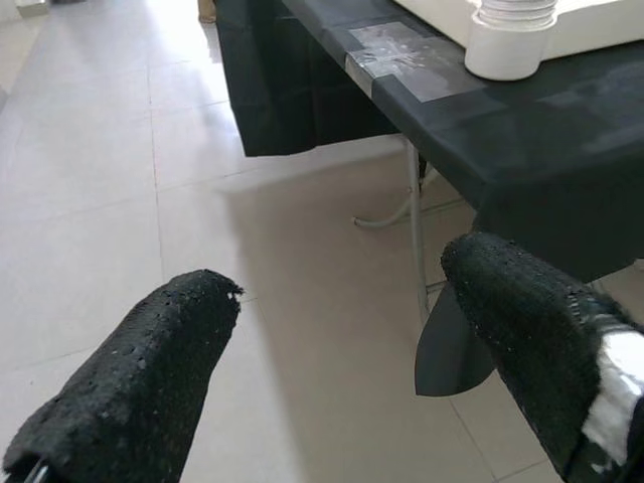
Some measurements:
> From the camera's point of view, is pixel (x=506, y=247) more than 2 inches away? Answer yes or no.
yes
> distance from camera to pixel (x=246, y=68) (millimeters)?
932 millimeters
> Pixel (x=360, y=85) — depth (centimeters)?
35.2 centimeters
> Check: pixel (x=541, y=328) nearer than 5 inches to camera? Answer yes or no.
yes
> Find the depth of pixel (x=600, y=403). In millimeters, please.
58 millimeters
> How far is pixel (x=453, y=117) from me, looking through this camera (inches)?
11.1 inches
